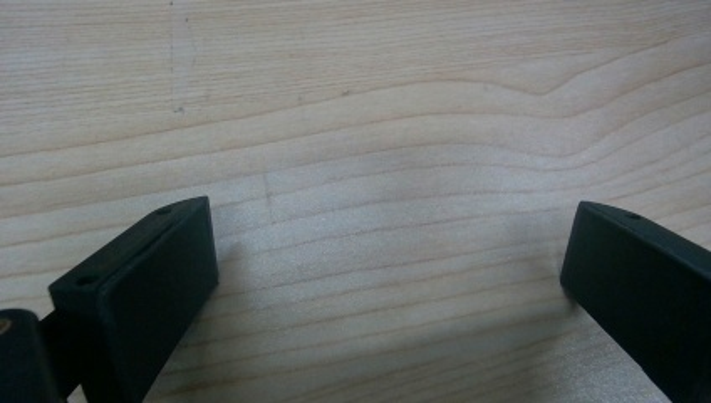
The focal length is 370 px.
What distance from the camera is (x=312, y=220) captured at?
0.353ft

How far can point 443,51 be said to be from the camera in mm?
136

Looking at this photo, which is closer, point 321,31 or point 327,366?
point 327,366

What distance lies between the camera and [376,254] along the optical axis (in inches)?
4.07

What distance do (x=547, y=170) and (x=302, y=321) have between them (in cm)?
8.8

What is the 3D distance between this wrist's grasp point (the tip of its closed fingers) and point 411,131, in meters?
0.033

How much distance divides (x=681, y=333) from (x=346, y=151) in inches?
3.52

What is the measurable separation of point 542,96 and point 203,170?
4.61 inches

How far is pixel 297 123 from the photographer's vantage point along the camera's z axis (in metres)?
0.122

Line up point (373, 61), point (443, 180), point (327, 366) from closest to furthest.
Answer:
point (327, 366) → point (443, 180) → point (373, 61)

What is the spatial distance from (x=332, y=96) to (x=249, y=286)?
0.069m

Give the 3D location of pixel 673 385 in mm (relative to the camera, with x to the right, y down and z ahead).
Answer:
(55, 32, 63)

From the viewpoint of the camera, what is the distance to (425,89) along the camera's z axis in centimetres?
12.8

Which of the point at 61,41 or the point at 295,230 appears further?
the point at 61,41

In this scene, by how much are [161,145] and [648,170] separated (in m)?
0.157

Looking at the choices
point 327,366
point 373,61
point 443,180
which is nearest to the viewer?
point 327,366

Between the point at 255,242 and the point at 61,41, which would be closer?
the point at 255,242

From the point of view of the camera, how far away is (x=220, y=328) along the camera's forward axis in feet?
0.311

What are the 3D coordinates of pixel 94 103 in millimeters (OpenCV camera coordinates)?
(-90, -34, 125)

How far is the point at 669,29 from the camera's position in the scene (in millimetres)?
141

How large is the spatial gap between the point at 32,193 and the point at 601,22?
210 millimetres

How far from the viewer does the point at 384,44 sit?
137 mm

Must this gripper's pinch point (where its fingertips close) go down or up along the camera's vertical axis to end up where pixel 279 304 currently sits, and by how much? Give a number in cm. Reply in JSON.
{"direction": "down", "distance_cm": 2.0}

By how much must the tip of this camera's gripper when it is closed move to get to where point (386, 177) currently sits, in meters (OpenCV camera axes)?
(0.000, -0.015, 0.000)

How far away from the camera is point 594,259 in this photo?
79mm

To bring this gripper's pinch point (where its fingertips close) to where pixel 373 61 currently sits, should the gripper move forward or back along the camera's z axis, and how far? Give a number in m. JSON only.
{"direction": "forward", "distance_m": 0.020}

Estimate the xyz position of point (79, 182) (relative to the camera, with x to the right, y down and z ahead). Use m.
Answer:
(-0.086, -0.006, 0.112)
